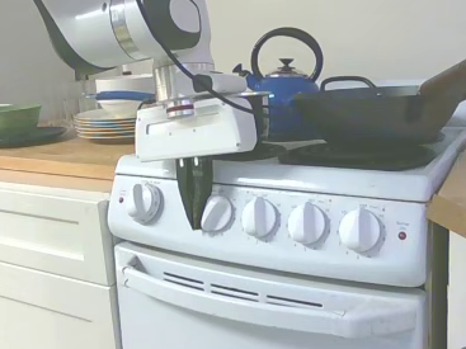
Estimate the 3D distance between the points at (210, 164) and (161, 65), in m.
0.149
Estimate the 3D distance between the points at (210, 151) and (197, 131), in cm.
3.4
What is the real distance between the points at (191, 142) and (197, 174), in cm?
4.4
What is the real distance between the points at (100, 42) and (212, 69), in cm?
15.4
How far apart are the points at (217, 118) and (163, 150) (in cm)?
10.8
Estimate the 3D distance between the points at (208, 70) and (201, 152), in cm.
11.2
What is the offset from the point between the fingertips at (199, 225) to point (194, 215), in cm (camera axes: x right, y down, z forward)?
-0.6, -1.6, -0.9
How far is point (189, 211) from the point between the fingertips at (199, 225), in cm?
2.4
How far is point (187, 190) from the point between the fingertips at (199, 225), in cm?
5.1
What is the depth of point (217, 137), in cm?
65.1
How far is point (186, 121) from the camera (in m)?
0.686
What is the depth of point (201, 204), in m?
0.680
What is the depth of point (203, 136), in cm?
66.4
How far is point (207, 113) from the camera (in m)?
0.664
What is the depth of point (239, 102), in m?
0.649
